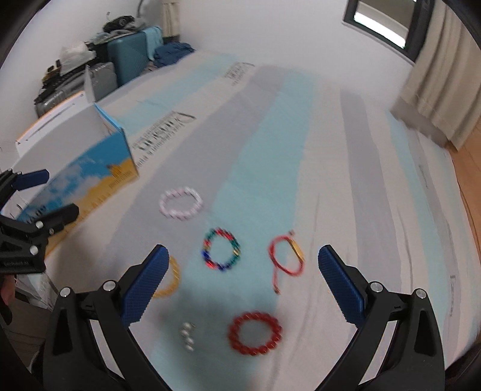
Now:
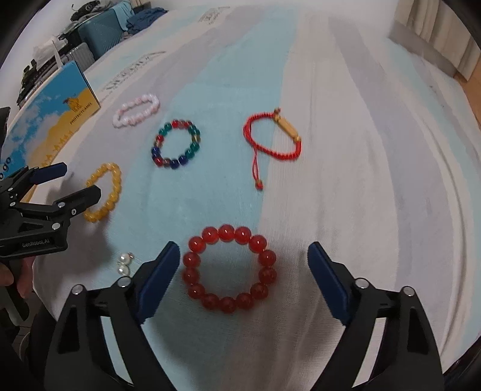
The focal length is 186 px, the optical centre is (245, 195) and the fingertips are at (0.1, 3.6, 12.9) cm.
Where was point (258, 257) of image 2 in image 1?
[272, 329]
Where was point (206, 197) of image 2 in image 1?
[243, 294]
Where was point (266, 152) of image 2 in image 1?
[282, 268]
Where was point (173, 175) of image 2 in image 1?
[220, 275]
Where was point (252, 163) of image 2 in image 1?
[273, 275]
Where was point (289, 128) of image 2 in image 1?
[298, 250]
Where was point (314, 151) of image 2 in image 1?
[311, 268]
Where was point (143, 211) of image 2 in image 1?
[200, 298]
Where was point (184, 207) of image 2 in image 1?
[230, 299]
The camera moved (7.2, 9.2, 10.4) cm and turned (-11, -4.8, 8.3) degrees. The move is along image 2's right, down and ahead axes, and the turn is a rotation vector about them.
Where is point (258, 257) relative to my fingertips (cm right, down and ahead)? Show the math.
Same point in image 1: (272, 329)
Lens distortion: too large to triangulate
Depth ≈ 14.0 cm
Right of the camera ≈ 1.0 cm
Down from the camera ≈ 4.9 cm
From the fingertips = (right, down, depth) − fingertips = (1.0, 4.9, 14.0) − (0.1, 3.6, 12.9) = (0.9, 1.3, 1.1) cm
Is that point where the fingertips would close? maybe
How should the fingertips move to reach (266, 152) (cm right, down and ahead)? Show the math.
Same point in image 1: (282, 268)
Lens distortion: too large to triangulate
Depth ≈ 17.5 cm
Right of the camera ≈ 2.0 cm
Down from the camera ≈ -4.2 cm
From the fingertips = (right, down, depth) − fingertips = (2.0, -4.2, 17.5) − (0.1, 3.6, 12.9) = (1.9, -7.8, 4.6) cm
Is that point where the fingertips would close? no
